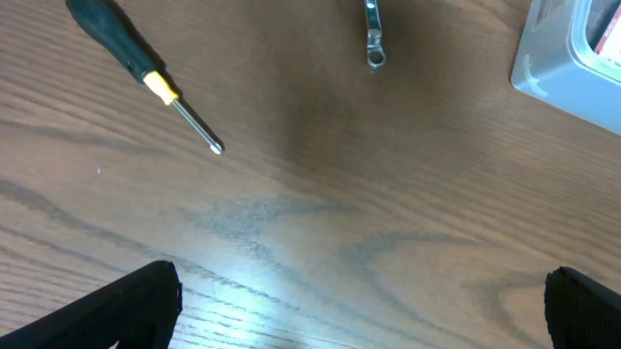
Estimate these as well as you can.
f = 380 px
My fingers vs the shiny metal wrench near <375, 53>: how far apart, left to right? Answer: 1.0 centimeters to the right
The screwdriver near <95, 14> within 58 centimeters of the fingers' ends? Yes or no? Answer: yes
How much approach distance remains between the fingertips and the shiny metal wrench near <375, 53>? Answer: 23.4 centimeters
